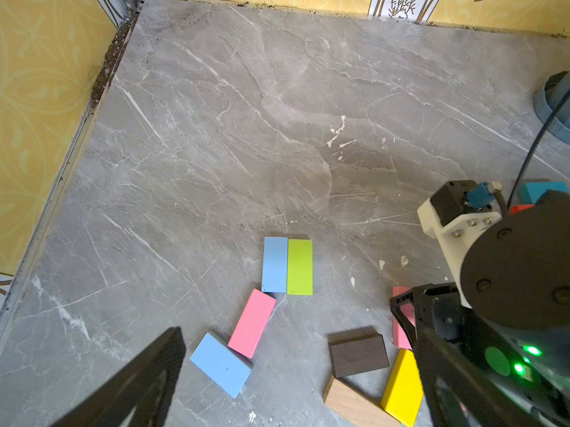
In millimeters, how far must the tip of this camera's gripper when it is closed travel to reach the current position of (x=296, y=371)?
203

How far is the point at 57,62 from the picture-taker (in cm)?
36.0

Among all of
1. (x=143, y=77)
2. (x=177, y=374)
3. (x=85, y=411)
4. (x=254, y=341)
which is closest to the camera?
(x=85, y=411)

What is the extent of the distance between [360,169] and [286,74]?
197 mm

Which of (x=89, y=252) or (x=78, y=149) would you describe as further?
(x=78, y=149)

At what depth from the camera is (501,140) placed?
14.03 inches

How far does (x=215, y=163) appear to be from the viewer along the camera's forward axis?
1.121 feet

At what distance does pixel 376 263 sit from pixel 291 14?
1.455 ft

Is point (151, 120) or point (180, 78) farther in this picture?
point (180, 78)

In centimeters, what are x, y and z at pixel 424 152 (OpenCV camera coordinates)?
(21.2, -8.7, 35.0)

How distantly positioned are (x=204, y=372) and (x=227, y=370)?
2.3 cm

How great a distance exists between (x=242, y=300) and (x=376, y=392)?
0.570 ft

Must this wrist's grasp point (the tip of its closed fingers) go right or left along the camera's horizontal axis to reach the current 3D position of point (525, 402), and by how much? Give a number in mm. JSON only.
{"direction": "right", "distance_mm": 135}

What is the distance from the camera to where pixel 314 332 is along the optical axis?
0.277m

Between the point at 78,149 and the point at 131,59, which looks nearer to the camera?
the point at 78,149

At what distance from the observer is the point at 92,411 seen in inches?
2.55

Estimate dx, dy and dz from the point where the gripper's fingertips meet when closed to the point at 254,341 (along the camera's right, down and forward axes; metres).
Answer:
(-0.036, 0.080, 0.164)

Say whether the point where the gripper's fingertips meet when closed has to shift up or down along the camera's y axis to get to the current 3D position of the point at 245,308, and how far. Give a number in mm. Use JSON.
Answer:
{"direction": "down", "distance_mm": 50}

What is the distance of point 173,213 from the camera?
1.047ft

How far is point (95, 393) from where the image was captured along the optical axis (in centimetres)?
7.0

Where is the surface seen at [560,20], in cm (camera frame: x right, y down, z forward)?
(52.9, -34.6, 42.2)

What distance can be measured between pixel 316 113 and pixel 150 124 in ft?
0.818

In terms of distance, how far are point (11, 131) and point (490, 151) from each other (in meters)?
0.662

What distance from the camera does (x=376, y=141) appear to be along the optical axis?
1.163 feet

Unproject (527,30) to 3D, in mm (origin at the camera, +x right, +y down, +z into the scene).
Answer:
(476, -336, 437)

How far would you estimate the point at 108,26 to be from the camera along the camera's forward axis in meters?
0.436

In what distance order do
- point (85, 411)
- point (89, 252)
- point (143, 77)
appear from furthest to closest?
point (143, 77) > point (89, 252) > point (85, 411)
